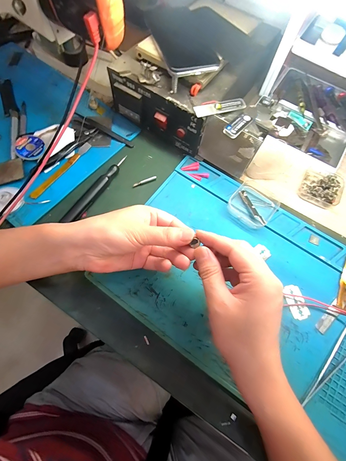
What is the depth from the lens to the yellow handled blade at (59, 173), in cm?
35.2
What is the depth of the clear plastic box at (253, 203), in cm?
33.8
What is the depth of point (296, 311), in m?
0.291
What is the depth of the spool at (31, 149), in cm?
35.3
